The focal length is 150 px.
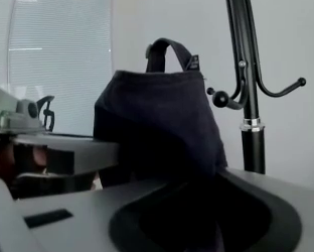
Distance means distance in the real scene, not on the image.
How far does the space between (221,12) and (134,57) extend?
1151 mm

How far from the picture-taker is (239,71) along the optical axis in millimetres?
231

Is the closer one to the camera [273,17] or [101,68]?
[273,17]

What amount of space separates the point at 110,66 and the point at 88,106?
49.9cm

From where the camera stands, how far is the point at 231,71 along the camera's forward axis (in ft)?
2.78

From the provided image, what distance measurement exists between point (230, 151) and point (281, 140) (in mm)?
384

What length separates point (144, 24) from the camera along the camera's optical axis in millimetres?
1469

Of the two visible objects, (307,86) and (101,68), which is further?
(101,68)

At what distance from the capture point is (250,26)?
20.6cm

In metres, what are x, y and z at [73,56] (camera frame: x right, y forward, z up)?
(-0.918, 1.508, 0.681)

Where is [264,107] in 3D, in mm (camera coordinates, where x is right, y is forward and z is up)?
(616, 734, 88)

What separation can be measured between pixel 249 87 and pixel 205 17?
99.2 centimetres

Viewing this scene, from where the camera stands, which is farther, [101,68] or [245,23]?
[101,68]

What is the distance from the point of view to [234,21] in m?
0.21

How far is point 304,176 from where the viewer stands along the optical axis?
62.6 cm

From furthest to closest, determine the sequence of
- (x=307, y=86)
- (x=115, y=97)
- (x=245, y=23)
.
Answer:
(x=307, y=86) → (x=245, y=23) → (x=115, y=97)

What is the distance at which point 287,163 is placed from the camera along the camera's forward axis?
69.6 cm

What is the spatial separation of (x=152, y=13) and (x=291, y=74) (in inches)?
56.61

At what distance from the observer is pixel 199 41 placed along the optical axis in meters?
0.99

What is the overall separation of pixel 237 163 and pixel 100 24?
77.56 inches

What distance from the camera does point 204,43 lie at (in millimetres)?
957

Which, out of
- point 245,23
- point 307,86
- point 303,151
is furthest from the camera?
point 303,151

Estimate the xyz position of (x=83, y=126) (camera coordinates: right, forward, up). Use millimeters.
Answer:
(-781, 1676, -24)
